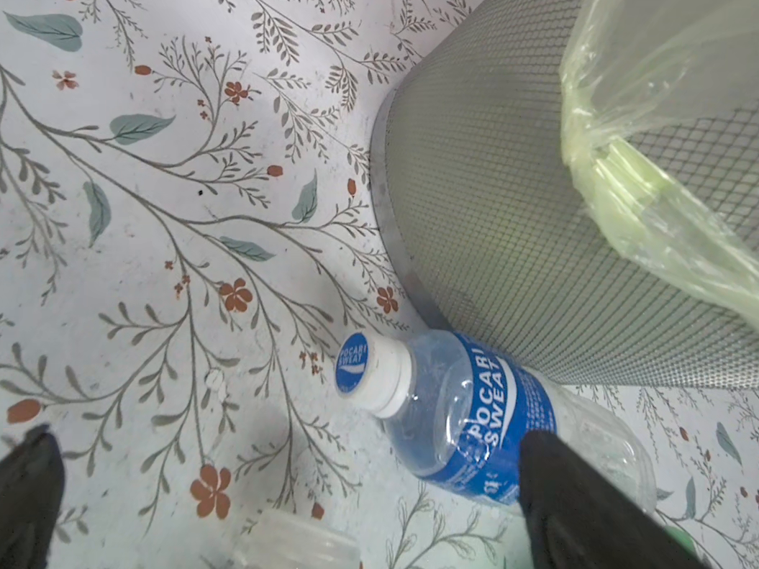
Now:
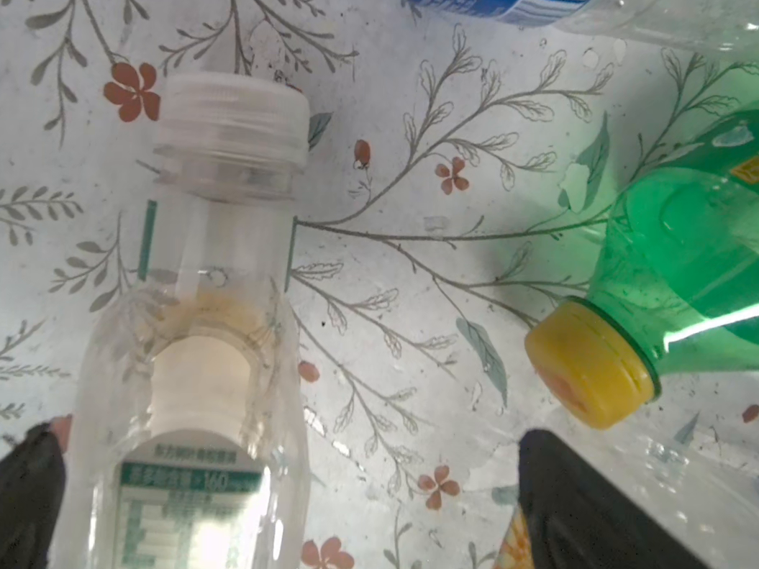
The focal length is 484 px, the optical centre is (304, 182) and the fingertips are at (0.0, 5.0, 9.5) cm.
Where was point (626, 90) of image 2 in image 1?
[516, 541]
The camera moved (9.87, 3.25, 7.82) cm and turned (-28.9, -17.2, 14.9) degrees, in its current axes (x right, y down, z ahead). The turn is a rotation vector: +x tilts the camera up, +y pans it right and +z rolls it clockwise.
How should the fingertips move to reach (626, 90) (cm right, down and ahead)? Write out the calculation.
Same point in image 1: (516, 541)
Lens distortion: small, but non-square pixels can throw off triangulation
Estimated depth ≈ 16.9 cm
Right of the camera ≈ 11.4 cm
Down from the camera ≈ -3.0 cm
Offset = (right, down, depth) − fingertips = (11.4, -3.0, 16.9) − (0.0, 5.0, 9.5) = (11.4, -8.0, 7.4) cm
Between the fingers? no
